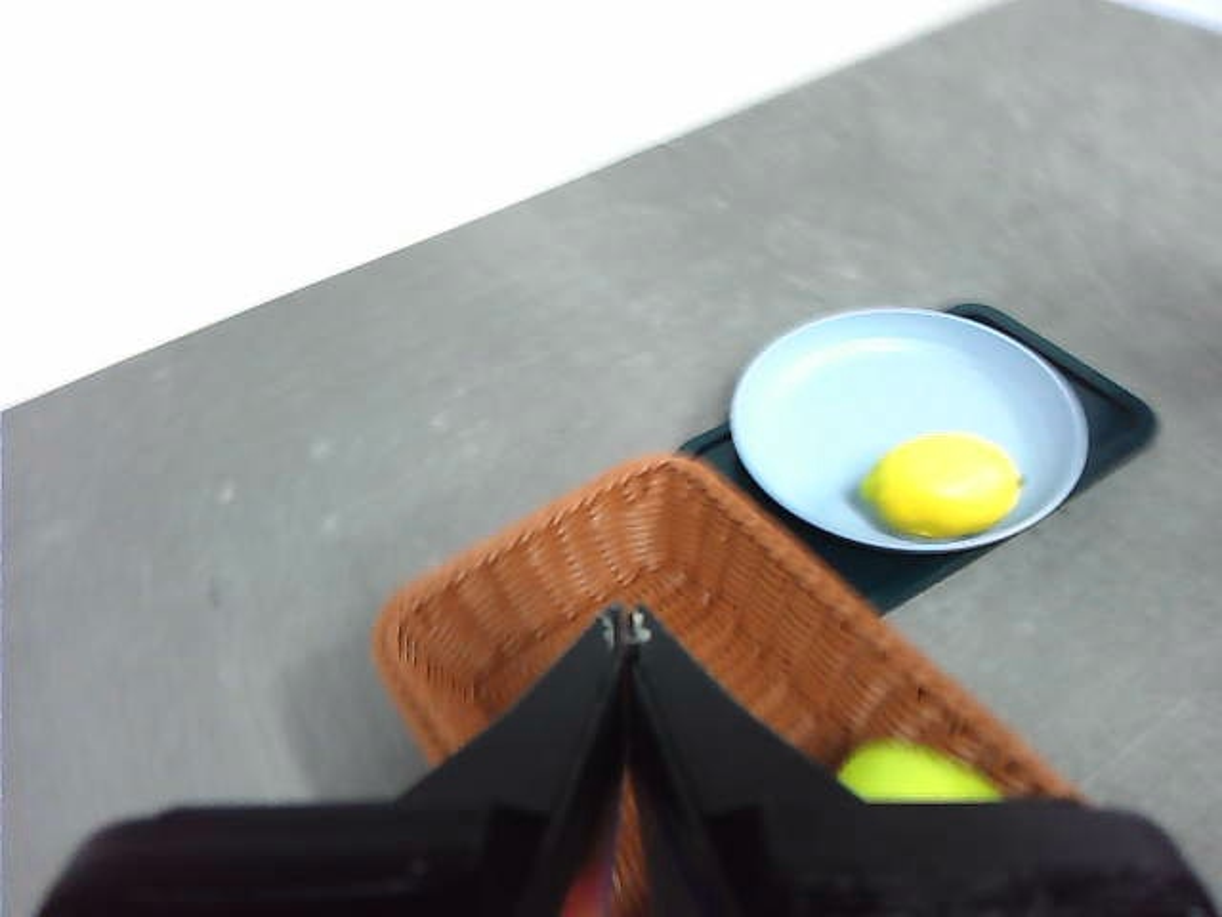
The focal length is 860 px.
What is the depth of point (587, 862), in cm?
9.6
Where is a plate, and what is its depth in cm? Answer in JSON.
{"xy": [854, 383], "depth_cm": 58.4}
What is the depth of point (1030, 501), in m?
0.481
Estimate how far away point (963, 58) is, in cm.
90.6
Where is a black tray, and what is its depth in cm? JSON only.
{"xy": [888, 577], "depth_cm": 47.4}
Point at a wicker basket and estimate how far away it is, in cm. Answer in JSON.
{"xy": [655, 533], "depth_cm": 48.6}
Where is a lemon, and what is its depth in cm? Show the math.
Position in the image: (944, 486)
Endpoints: (940, 432), (940, 537)
Apparent size = 537 - 432 = 105 px
True size ≈ 5.8 cm
Distance = focal length × true size / apparent size = 860 × 5.8 / 105 = 47.5 cm
